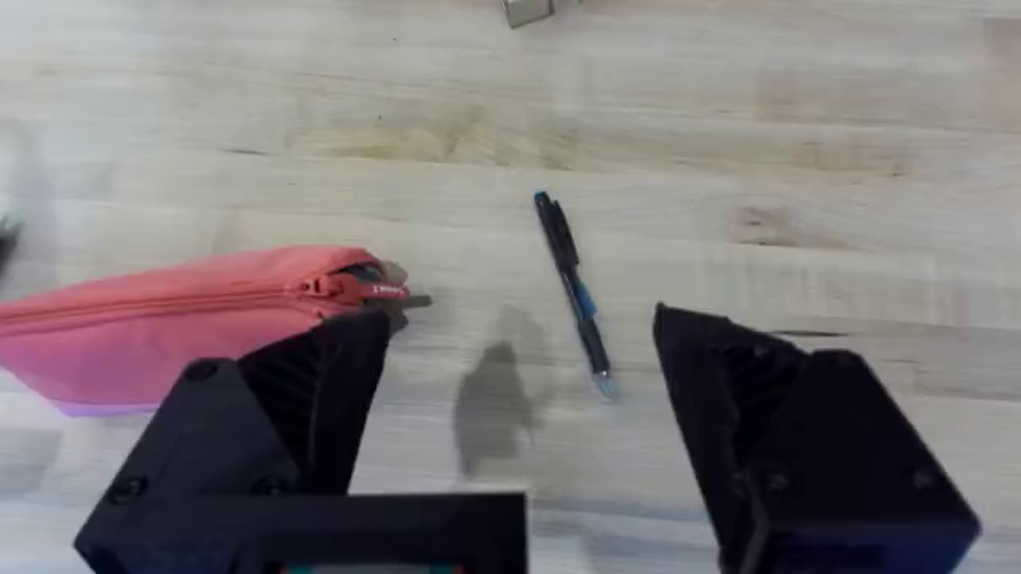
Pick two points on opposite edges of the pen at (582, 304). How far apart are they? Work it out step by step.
True size ≈ 14.2 cm
Edges: (543, 192), (613, 394)
Size in the image = √((613 − 543)² + (394 − 192)²) = 214 px
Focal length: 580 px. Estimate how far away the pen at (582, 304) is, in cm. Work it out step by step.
Distance from the camera = focal length × true size / size in the image = 580 × 14.2 / 214 = 38.5 cm
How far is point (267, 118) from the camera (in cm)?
42.8
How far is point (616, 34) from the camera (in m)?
0.430
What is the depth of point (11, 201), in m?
0.423
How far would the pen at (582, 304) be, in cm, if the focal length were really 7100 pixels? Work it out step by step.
Distance from the camera = focal length × true size / size in the image = 7100 × 14.2 / 214 = 471.1 cm
